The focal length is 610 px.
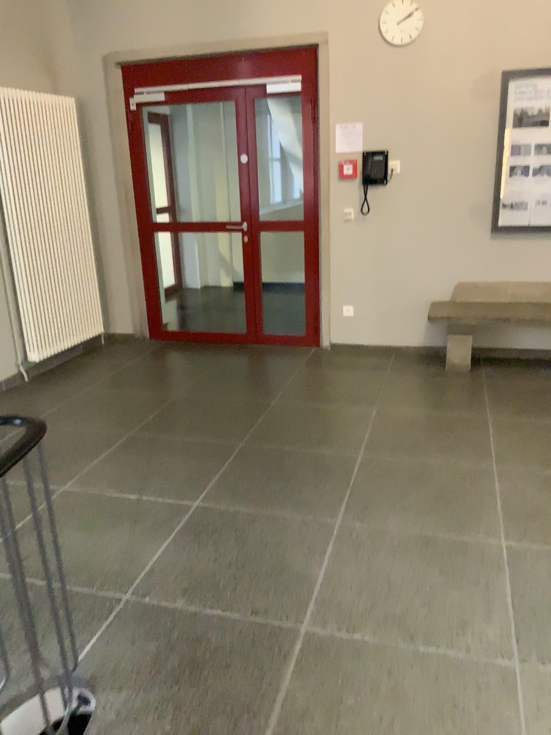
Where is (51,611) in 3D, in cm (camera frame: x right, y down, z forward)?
(-71, 80, 196)

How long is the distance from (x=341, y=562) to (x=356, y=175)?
10.6ft

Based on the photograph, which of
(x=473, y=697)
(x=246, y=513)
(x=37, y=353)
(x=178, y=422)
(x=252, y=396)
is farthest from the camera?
(x=37, y=353)

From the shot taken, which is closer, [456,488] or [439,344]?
[456,488]

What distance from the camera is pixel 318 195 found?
4.94m

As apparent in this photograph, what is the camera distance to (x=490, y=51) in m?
4.32

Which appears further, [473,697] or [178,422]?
[178,422]

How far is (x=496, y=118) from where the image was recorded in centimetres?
442

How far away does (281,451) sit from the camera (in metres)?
3.46

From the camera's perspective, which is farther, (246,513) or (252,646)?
(246,513)

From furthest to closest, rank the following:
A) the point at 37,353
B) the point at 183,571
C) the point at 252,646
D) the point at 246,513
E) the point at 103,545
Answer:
the point at 37,353, the point at 246,513, the point at 103,545, the point at 183,571, the point at 252,646

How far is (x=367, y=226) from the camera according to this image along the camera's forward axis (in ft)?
16.1

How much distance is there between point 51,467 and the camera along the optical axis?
3.30m

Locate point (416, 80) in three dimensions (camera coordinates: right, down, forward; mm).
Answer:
(1045, -2055, 4516)

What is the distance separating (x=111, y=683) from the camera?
1912 mm

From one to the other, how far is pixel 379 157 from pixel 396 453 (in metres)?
2.47

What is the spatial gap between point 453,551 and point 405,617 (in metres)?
0.46

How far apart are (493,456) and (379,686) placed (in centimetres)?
173

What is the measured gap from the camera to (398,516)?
2750 mm

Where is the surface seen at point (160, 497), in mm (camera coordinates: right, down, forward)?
(-555, 670, 2994)

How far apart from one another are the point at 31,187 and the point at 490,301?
11.8 feet

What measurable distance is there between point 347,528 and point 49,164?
149 inches

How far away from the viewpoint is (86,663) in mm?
1994
